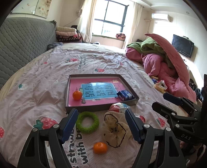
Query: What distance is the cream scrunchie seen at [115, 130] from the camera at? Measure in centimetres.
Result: 21.0 cm
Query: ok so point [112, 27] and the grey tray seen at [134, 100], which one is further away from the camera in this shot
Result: point [112, 27]
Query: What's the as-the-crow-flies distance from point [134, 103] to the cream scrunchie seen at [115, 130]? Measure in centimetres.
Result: 16.7 cm
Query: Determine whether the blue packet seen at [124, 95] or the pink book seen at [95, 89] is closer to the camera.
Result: the blue packet
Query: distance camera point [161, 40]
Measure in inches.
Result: 20.7 in
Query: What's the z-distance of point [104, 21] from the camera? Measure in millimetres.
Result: 2511 mm
